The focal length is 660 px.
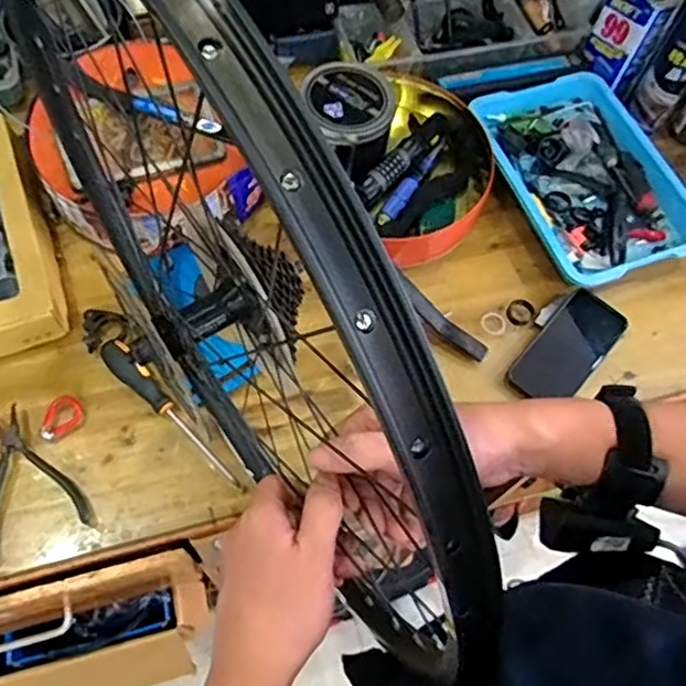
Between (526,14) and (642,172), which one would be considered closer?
(642,172)

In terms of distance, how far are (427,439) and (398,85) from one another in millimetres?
810

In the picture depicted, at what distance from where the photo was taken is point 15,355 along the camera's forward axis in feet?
2.531

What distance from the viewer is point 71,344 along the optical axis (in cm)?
77.9

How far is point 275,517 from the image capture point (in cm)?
39.0

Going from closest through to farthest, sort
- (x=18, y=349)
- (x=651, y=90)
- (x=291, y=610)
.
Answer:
(x=291, y=610)
(x=18, y=349)
(x=651, y=90)

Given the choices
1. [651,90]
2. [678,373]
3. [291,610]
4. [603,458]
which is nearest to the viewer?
[291,610]

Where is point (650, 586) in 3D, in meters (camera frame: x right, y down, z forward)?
(0.218, 0.173, 0.470)

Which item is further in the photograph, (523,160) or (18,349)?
(523,160)

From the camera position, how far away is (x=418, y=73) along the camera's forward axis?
36.85 inches

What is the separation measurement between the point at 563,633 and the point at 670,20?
0.860 metres

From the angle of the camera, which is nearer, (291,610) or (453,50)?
(291,610)

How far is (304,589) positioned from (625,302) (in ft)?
2.161

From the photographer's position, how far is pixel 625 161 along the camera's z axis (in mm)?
929

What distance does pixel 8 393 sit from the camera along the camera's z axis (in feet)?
2.487

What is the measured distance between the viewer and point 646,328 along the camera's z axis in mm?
854

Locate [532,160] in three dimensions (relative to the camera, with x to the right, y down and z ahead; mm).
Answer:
(268, -259, 940)

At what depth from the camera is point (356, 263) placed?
0.225 metres

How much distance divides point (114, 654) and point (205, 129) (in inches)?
27.36

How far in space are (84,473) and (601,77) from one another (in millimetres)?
894

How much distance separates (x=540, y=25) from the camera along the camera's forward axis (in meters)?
1.036

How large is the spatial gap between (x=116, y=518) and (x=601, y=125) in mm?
830

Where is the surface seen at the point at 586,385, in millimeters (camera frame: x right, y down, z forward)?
(300, 52, 819)
